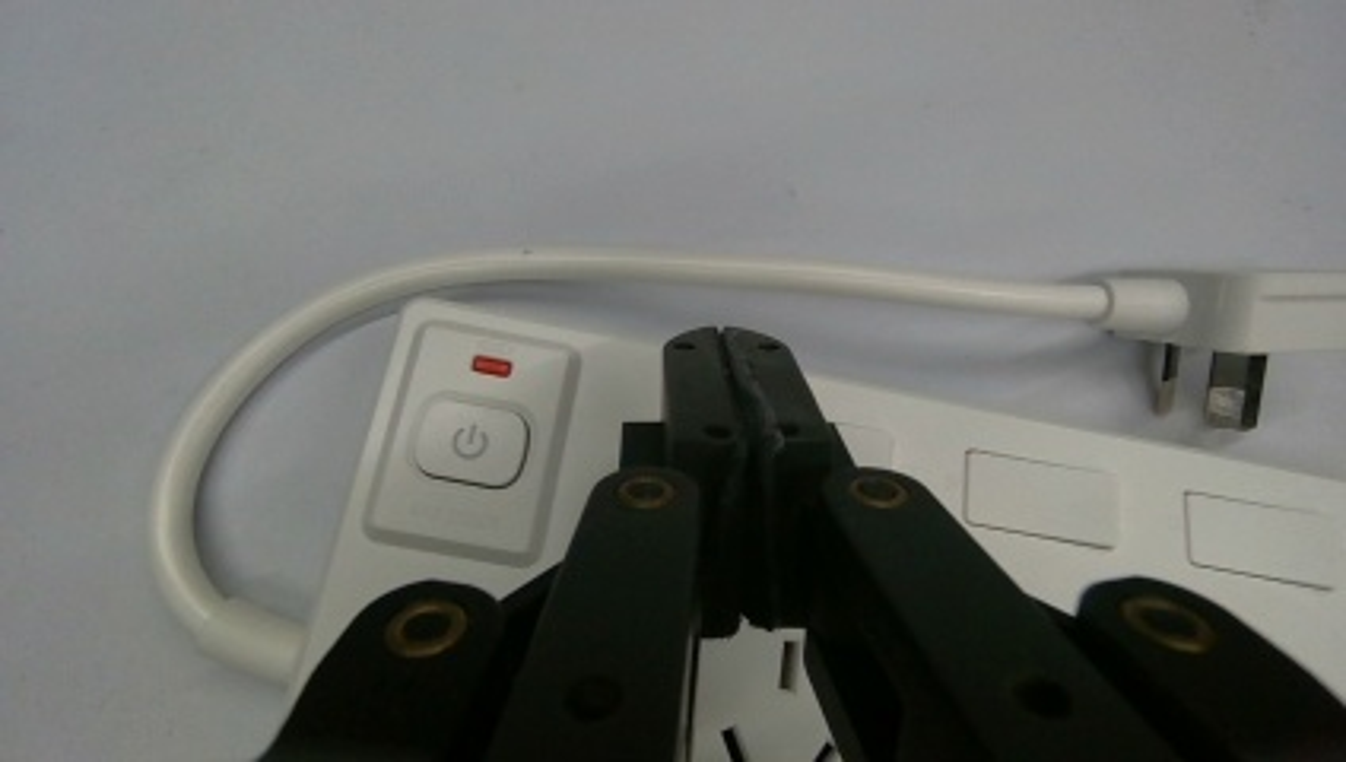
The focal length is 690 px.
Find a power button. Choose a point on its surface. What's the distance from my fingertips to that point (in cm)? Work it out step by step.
Where the fingertips would meet: pixel (731, 427), depth: about 11.4 cm
Power button: pixel (474, 436), depth: about 11.6 cm
Ahead = object depth - fingertip depth = 11.6 - 11.4 = 0.2 cm
Right of the fingertips: about -4.3 cm
Down from the fingertips: about 0.2 cm
Total distance = sqrt(ahead^2 + right^2 + down^2) = sqrt(0.2^2 + (-4.3)^2 + 0.2^2) = 4.3 cm
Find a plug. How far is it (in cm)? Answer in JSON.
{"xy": [1258, 312], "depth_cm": 13.2}
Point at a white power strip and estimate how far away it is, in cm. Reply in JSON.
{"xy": [512, 395], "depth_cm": 11.9}
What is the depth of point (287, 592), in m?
0.130
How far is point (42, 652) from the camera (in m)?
0.123
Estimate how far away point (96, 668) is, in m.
0.123
